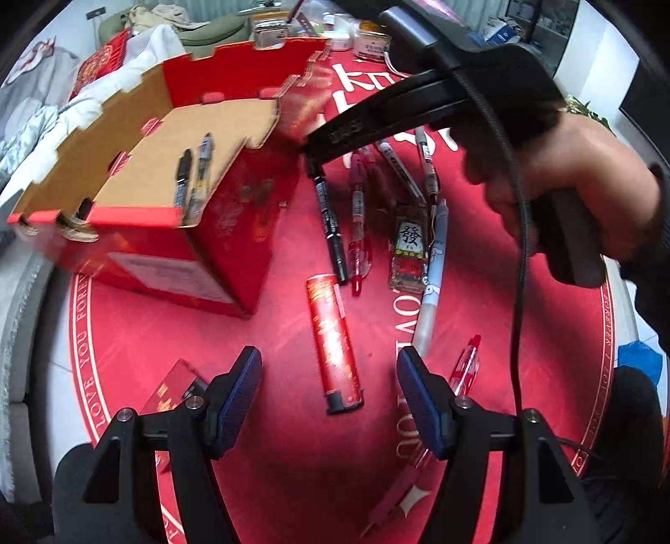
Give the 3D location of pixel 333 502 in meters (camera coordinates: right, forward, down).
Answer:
(0.002, 0.102, 0.117)

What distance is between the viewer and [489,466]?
108mm

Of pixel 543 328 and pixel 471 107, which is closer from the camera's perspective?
pixel 471 107

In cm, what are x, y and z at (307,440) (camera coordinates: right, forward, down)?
(-1.1, 11.8, 8.2)

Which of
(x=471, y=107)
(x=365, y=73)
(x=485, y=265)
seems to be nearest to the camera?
(x=471, y=107)

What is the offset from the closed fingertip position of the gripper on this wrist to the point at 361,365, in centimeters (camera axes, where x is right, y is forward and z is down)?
(1.8, 0.6, 0.9)

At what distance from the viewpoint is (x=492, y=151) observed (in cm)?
9.2

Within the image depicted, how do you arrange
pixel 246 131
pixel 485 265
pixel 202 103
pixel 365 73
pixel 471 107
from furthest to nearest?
pixel 365 73 → pixel 202 103 → pixel 246 131 → pixel 485 265 → pixel 471 107

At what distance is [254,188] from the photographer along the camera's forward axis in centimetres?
10.3

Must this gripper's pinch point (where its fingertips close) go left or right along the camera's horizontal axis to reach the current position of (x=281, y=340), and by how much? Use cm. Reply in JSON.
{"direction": "left", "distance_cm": 2.6}

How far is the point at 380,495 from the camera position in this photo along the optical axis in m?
0.104

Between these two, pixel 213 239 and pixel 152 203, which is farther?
pixel 152 203

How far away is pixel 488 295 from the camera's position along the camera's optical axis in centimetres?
15.8

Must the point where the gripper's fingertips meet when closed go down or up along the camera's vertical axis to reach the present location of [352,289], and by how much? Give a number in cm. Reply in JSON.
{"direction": "up", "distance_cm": 3.3}

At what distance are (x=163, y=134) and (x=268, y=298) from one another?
0.276m

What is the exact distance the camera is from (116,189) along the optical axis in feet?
0.632

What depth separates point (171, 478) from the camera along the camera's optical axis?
0.100m

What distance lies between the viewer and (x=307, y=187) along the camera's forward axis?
0.627ft

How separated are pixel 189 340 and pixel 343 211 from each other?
0.136m

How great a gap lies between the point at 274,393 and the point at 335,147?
0.131 metres

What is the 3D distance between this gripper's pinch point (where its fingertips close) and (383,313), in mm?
43

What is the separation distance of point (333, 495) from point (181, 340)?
0.414 ft

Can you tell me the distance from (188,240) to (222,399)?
0.174ft

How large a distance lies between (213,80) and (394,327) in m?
0.366

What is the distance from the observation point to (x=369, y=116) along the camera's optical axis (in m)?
0.090

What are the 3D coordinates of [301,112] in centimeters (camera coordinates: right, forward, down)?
(-1.8, 14.4, -11.6)

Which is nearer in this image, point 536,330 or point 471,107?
point 471,107
